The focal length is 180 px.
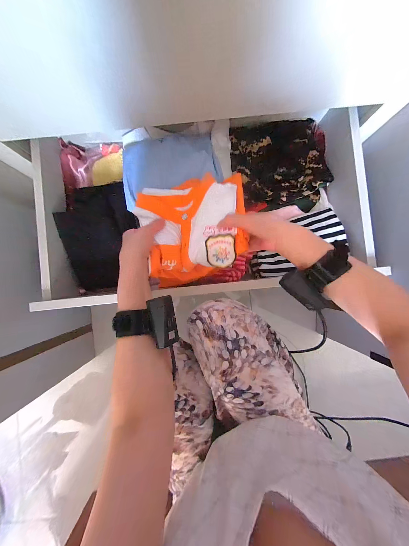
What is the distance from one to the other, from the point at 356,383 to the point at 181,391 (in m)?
0.53

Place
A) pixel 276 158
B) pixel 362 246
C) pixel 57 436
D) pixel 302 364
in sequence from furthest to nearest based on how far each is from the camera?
pixel 57 436 → pixel 302 364 → pixel 276 158 → pixel 362 246

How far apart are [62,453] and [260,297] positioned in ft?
4.59

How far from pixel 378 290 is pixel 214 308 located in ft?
0.74

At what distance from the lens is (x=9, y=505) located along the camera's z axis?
606 millimetres

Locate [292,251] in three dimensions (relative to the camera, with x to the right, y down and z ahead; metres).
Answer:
(0.142, -0.035, 0.297)

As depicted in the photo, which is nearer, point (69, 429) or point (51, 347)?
point (51, 347)

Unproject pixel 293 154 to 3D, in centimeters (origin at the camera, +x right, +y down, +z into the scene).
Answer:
(21.4, -28.6, 44.4)

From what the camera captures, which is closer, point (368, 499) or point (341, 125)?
point (368, 499)

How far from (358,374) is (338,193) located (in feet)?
1.65

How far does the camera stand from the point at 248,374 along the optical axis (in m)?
0.29

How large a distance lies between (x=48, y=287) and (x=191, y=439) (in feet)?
1.32

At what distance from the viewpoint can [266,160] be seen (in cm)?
44.6

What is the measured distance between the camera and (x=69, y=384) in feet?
3.68

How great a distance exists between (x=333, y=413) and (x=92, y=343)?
777mm

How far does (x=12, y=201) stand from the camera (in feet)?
1.30

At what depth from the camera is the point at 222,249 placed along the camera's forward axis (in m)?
0.31

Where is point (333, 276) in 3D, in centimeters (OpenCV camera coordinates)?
(18.3, 0.5, 26.2)

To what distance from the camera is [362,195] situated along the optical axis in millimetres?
388

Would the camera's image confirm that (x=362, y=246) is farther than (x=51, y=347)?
No

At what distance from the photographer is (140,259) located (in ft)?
0.98

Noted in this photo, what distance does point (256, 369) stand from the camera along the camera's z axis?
0.30m

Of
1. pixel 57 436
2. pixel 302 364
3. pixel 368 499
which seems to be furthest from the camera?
pixel 57 436
